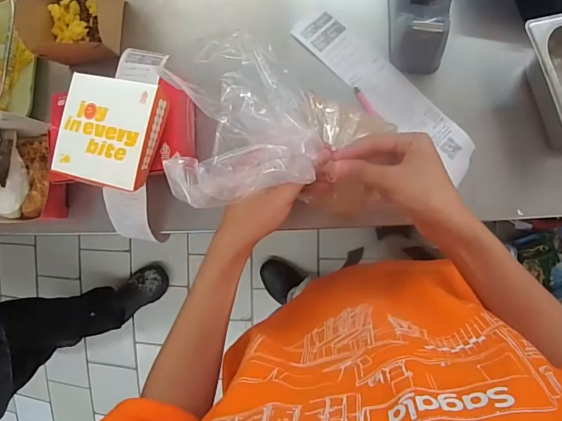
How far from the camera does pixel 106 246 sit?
1399mm

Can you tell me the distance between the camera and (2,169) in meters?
0.49

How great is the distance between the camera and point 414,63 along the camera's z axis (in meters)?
0.48

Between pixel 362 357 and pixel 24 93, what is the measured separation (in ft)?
1.77

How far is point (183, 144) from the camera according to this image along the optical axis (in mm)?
491

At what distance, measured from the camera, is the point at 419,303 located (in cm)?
36.8

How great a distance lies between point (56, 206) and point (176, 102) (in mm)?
209

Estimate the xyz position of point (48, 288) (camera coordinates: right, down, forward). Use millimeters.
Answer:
(-805, 269, 1404)

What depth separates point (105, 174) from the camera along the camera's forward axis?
1.406 feet

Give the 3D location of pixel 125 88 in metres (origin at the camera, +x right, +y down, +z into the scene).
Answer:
(-0.157, -0.121, 0.425)

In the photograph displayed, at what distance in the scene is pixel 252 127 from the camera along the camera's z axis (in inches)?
14.79

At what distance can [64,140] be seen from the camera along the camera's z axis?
17.08 inches

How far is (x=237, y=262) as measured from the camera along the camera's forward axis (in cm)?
39.0

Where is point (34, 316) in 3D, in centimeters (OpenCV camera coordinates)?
(-67.6, 29.0, 107.9)
